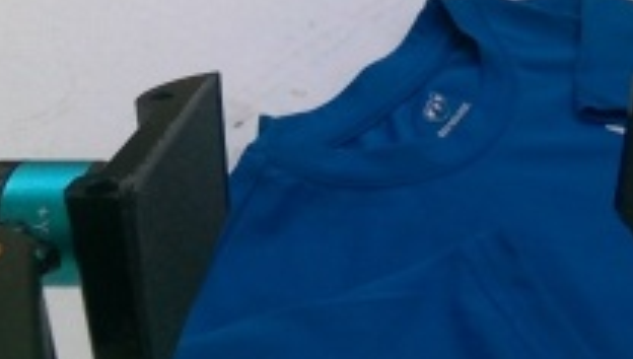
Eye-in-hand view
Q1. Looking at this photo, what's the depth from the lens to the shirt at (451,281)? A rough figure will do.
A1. 215 mm

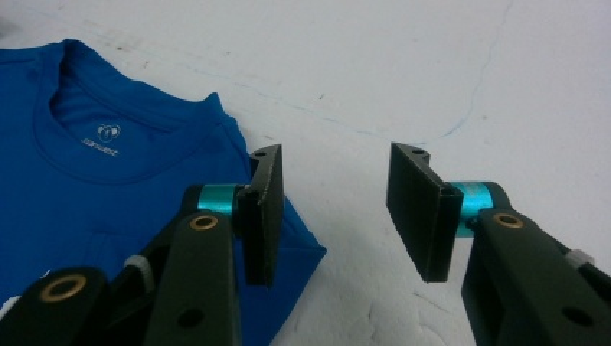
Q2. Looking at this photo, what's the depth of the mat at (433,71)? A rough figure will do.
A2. 182 mm

